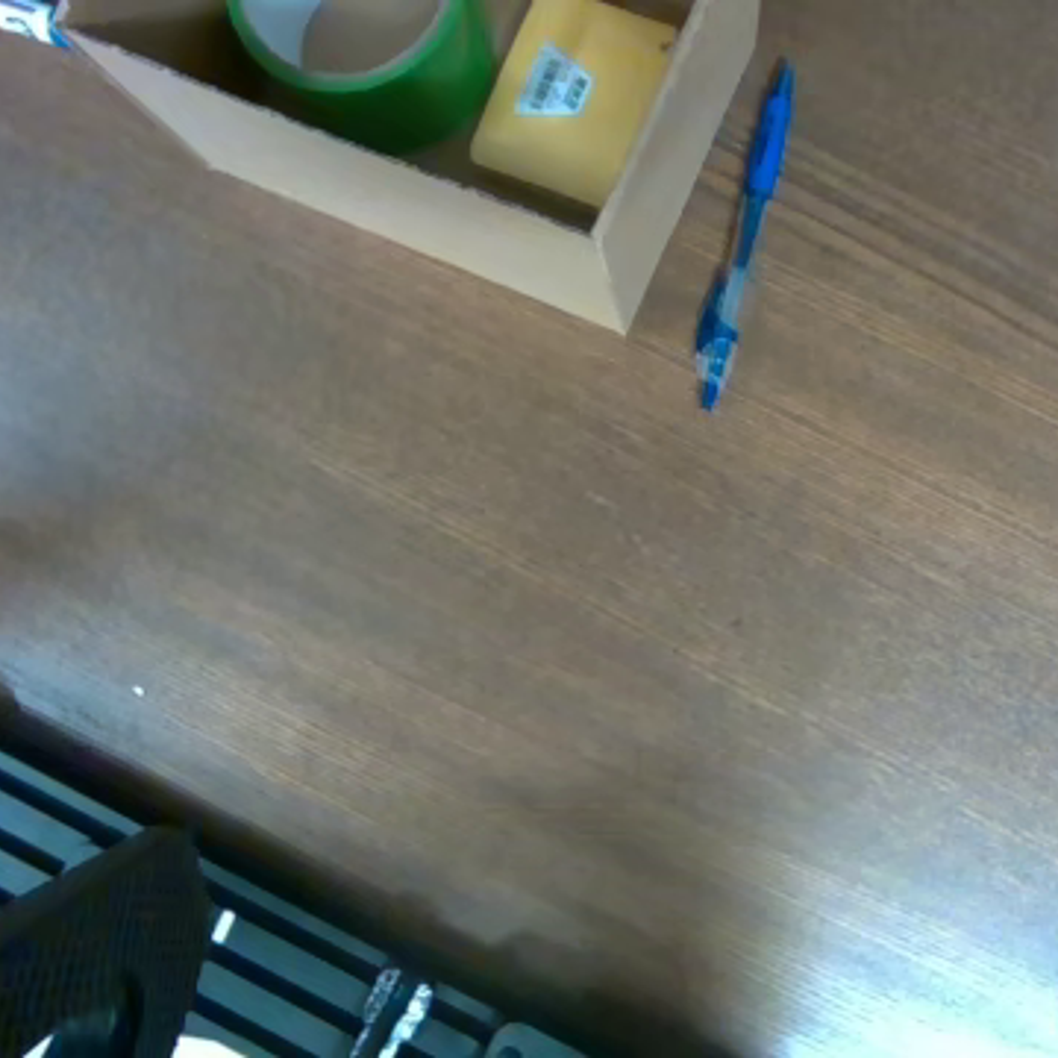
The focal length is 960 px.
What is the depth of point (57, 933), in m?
0.072
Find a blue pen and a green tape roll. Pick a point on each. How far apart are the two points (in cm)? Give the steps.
Blue pen: pixel (774, 121), depth ≈ 38.4 cm
Green tape roll: pixel (401, 104), depth ≈ 36.4 cm
Gap in the image plane ≈ 14.5 cm
Depth gap = 38.4 - 36.4 = 2.0 cm
Straight-line distance = √(gap in the image plane² + depth gap²) = √(14.5² + 2.0²) = 14.6 cm
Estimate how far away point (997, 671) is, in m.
0.372
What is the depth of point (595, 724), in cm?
37.7
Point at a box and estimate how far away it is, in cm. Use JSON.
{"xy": [571, 254], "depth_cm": 31.1}
